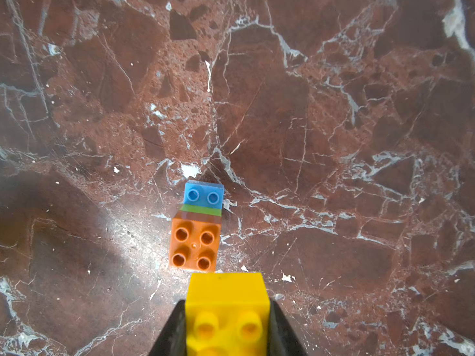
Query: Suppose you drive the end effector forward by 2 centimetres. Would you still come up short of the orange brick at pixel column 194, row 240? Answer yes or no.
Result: yes
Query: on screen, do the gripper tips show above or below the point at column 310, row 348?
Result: The gripper tips appear above the point at column 310, row 348 in the photo.
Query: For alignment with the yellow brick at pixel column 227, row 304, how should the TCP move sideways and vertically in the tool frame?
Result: 0.0 centimetres to the left and 1.5 centimetres up.
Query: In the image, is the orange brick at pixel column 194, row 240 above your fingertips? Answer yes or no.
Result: Yes.
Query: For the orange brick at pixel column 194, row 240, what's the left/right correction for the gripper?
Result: Looks like 2.1 centimetres to the left.
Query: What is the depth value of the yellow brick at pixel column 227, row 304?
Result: It's 8.1 centimetres away.
